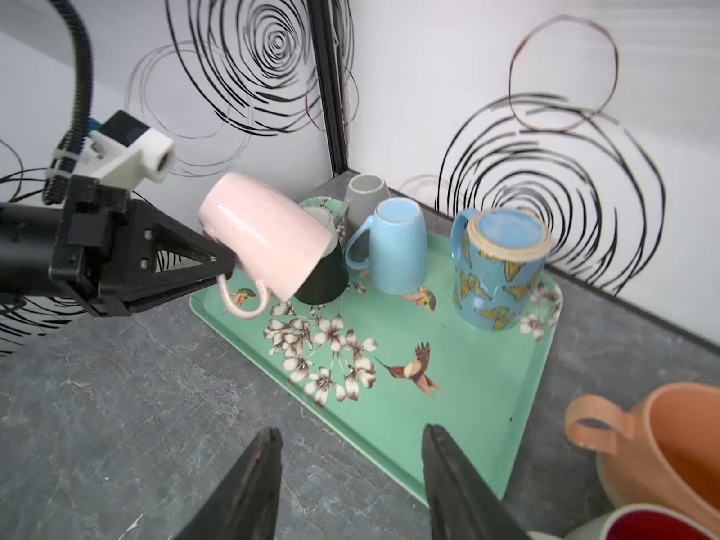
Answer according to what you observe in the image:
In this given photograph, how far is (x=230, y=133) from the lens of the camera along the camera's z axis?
21.87 inches

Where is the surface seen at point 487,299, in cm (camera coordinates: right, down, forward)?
(14.3, 3.1, 34.5)

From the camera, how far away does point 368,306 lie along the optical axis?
416 millimetres

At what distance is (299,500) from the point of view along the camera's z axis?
278mm

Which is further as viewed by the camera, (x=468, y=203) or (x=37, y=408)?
(x=468, y=203)

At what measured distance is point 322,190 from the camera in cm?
64.4

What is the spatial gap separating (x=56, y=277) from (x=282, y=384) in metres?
0.223

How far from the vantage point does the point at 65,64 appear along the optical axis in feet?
1.261

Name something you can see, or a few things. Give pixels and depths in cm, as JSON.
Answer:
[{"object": "green flowered tray", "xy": [467, 374], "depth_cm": 34.1}, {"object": "pink mug", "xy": [263, 234], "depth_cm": 25.4}]

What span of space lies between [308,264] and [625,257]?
1.363ft

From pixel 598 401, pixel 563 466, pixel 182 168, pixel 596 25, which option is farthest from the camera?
pixel 182 168

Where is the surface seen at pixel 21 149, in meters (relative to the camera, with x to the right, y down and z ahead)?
(-0.451, -0.151, 0.388)

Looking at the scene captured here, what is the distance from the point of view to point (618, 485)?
0.776 feet

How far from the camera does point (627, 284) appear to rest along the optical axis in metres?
0.415

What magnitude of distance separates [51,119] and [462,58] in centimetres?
57.8

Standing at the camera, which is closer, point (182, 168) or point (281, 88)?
point (182, 168)

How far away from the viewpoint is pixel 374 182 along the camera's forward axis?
0.448 meters

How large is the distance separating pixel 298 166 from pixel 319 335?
1.391ft
